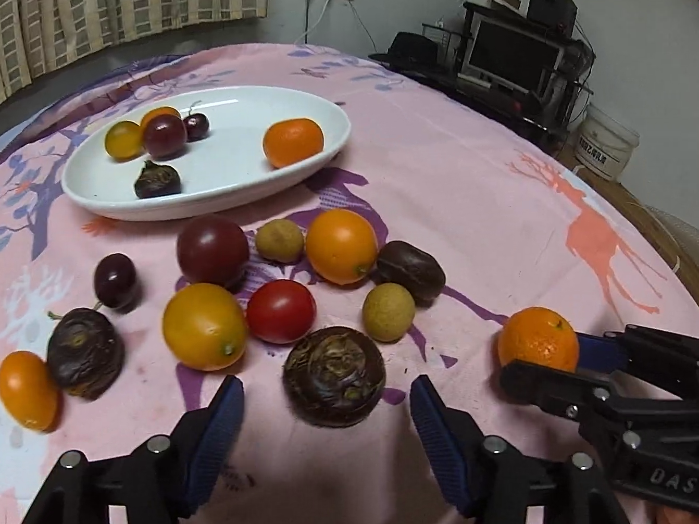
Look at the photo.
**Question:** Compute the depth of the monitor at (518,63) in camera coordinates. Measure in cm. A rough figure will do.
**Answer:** 89 centimetres

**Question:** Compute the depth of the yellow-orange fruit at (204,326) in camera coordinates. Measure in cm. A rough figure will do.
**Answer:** 12 centimetres

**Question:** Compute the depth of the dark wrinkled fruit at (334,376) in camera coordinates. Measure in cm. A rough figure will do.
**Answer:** 12 centimetres

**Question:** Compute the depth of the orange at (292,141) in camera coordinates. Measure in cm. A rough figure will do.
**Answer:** 20 centimetres

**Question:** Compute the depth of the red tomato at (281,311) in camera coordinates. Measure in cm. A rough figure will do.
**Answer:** 13 centimetres

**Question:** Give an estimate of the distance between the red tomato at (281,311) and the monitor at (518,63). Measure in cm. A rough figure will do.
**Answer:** 152 centimetres

